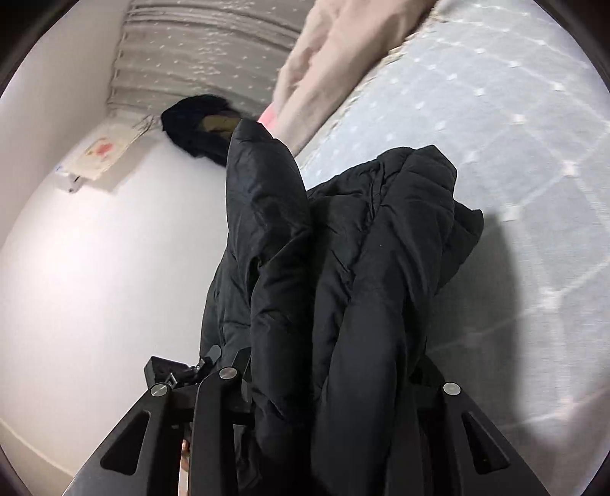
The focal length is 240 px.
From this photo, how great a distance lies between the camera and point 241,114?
1.971m

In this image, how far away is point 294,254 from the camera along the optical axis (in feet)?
0.310

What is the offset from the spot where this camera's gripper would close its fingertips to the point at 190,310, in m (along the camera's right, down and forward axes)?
(-0.759, 0.247, 1.267)

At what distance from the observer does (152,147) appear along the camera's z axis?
175.8 centimetres

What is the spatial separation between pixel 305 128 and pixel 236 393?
77.7cm

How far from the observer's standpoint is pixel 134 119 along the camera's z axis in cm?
169.0

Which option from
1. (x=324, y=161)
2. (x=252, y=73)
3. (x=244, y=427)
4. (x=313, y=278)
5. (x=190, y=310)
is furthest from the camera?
(x=252, y=73)

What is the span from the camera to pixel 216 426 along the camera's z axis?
53 millimetres

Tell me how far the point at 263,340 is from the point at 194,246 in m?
1.735

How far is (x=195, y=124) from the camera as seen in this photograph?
176.2 cm

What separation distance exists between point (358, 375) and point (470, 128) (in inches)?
9.74

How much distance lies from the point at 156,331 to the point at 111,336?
1.093 ft

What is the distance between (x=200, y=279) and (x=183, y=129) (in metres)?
1.515

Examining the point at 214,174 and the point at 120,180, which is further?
the point at 214,174

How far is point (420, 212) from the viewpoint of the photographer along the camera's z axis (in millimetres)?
83

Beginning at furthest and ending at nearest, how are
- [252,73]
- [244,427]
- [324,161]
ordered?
[252,73]
[324,161]
[244,427]

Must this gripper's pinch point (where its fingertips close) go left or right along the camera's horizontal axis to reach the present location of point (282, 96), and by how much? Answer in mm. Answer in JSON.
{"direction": "left", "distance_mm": 94}

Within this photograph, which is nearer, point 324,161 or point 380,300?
point 380,300

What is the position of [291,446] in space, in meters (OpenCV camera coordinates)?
(-0.005, 0.058, 0.061)

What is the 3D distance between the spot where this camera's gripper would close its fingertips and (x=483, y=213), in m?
0.160

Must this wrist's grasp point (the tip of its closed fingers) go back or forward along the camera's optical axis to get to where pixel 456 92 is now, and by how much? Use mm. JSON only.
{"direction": "forward", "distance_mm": 47}

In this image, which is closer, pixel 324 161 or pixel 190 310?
pixel 324 161

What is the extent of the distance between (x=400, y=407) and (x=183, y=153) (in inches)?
100.15

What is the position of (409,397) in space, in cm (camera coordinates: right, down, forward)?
(3.4, 4.3, 6.3)

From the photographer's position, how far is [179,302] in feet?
4.534

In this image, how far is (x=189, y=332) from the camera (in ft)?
4.376

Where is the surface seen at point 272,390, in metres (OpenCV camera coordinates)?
(-0.011, 0.040, 0.070)
